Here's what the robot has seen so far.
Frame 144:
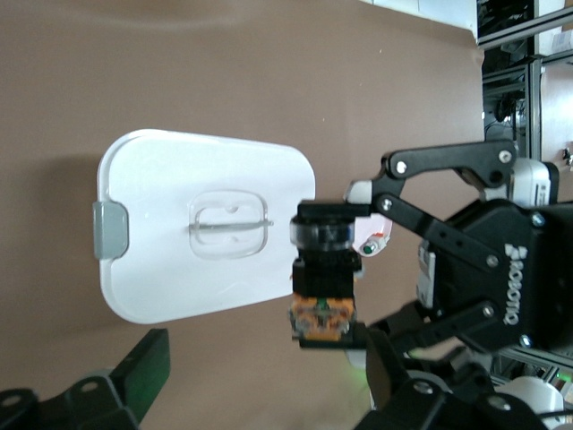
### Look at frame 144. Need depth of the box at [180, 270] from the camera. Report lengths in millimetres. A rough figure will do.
446

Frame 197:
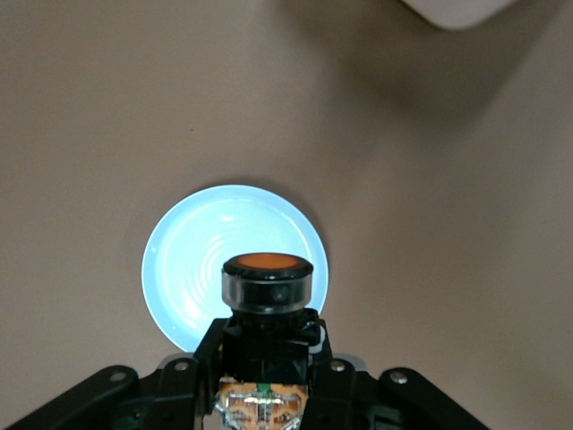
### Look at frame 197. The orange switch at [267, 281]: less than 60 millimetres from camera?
no

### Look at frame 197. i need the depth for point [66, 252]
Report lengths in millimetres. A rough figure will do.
353

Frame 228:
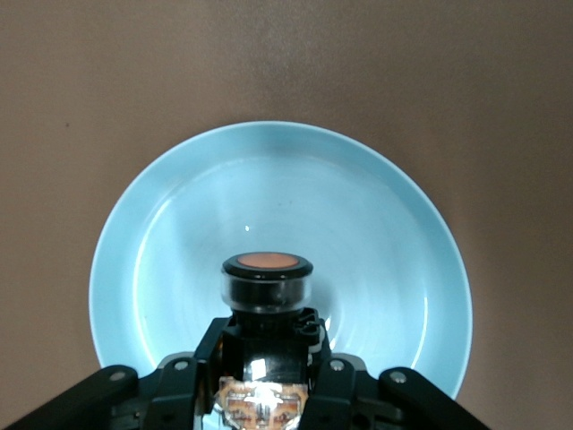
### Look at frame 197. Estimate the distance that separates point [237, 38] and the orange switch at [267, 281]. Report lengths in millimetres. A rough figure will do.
294

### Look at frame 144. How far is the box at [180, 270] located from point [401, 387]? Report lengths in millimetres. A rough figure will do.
381

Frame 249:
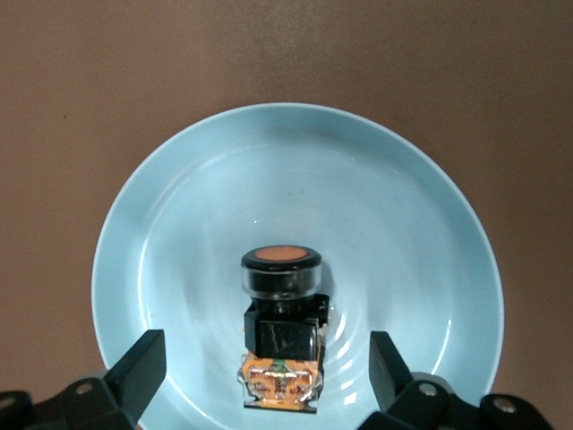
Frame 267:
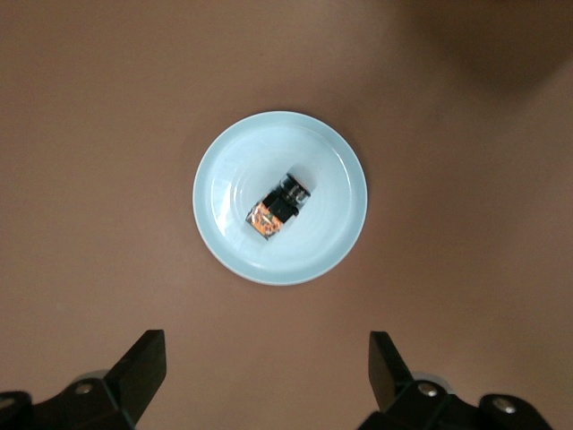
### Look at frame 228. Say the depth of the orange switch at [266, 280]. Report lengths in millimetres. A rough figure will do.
125

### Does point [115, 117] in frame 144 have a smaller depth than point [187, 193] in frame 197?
no

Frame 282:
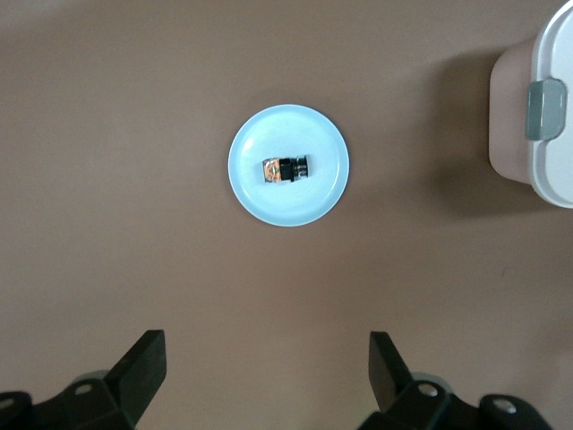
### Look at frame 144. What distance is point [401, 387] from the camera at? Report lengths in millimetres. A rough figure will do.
108

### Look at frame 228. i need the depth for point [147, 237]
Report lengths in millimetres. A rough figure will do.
183

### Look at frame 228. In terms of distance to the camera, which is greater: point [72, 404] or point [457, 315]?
point [457, 315]

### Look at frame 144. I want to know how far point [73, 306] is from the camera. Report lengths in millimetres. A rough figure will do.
506

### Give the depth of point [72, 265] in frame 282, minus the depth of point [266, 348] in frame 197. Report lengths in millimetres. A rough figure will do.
455

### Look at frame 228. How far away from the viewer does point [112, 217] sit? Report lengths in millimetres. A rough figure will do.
171

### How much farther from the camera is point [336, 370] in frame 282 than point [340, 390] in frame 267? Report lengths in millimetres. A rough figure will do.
201

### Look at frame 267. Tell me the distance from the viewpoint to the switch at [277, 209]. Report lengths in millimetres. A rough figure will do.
357

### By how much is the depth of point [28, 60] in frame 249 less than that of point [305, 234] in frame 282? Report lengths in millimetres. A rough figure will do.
392

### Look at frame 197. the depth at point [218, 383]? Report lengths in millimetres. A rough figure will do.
140

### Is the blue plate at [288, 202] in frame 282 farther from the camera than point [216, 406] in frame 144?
no

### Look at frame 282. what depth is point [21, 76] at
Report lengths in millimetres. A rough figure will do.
517

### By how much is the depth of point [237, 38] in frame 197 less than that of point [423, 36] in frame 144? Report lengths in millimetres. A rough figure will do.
697

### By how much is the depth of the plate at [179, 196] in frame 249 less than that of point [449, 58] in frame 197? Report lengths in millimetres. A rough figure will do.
180

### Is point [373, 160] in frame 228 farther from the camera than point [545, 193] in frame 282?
no

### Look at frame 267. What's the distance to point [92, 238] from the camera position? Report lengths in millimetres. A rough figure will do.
391

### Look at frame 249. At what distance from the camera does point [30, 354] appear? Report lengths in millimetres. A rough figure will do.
202

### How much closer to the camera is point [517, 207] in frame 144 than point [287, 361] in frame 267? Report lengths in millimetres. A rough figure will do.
237

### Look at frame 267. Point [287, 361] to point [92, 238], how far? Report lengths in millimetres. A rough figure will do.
271

